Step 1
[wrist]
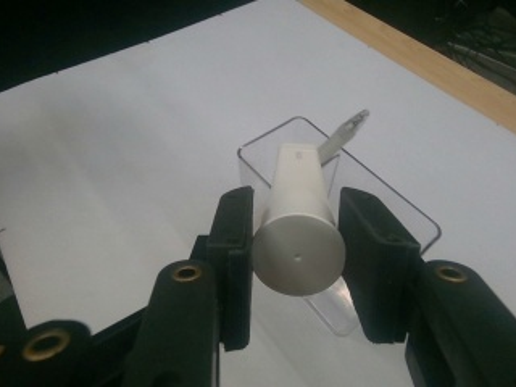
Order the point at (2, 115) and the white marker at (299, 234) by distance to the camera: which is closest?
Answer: the white marker at (299, 234)
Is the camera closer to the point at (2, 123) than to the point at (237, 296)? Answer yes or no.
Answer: no
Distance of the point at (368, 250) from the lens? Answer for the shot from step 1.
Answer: roughly 71 mm
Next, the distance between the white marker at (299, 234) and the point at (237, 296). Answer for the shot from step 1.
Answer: roughly 20 mm
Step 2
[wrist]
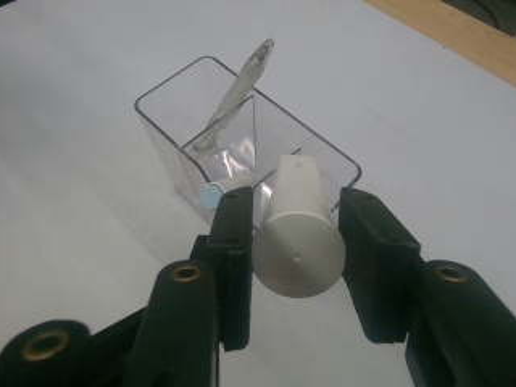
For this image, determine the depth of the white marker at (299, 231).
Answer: roughly 79 mm
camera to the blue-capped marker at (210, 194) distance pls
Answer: roughly 151 mm
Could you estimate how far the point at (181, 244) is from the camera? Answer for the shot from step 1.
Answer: roughly 311 mm
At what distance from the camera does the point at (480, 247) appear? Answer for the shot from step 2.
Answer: roughly 272 mm
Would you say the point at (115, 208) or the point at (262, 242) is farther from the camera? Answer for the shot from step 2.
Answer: the point at (115, 208)
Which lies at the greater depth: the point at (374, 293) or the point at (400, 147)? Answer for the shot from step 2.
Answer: the point at (400, 147)
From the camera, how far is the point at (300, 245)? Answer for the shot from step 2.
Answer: roughly 80 mm
